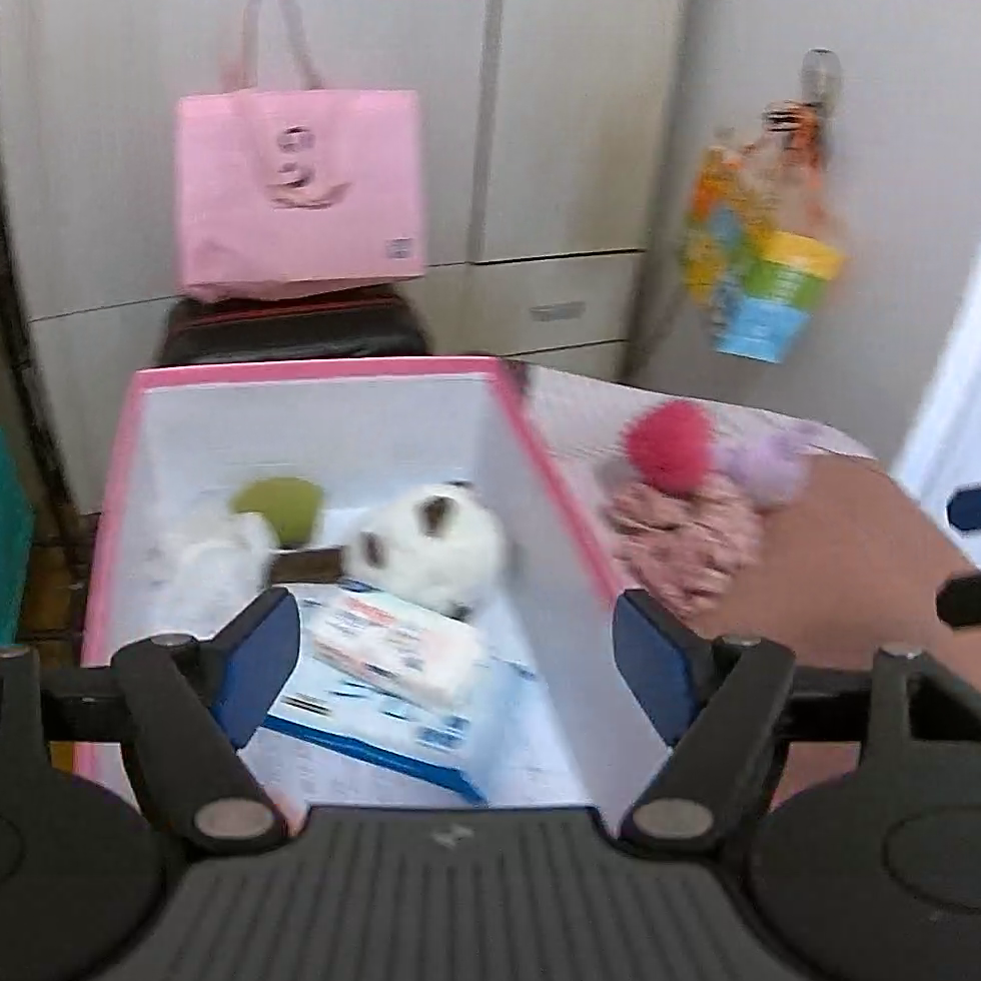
what depth is the lilac plush toy at
Report lengths in millimeters. A rough figure will do. Leave out the unit.
457
For this image, determine the depth of the white plush. Report lengths in millimeters. A rough figure will do. Leave out the unit.
365
How wide is the white plush from the gripper's point of view? Report lengths in millimeters. A rough figure will do. Leave out the unit.
75
